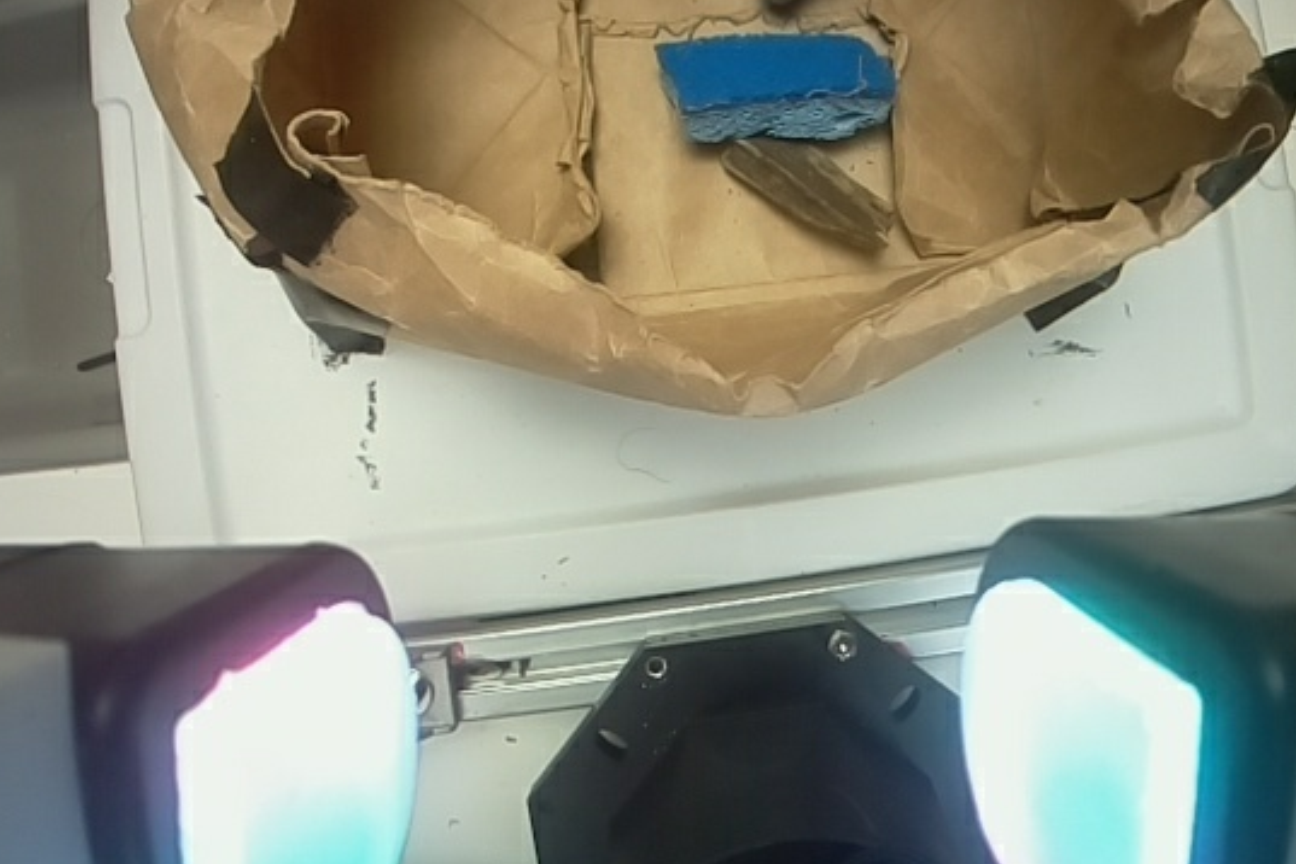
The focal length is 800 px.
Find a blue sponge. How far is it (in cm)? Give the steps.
Position in the image: (775, 85)
Opposite edges: (668, 90), (894, 85)
Size in pixels = sqrt((894 - 668)**2 + (90 - 85)**2) = 226 px
Actual size ~ 7.0 cm
Distance from the camera = focal length * actual size / size in pixels = 800 * 7.0 / 226 = 24.8 cm
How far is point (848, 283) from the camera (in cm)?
26.3
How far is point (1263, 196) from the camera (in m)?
0.266
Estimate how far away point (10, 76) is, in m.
0.306
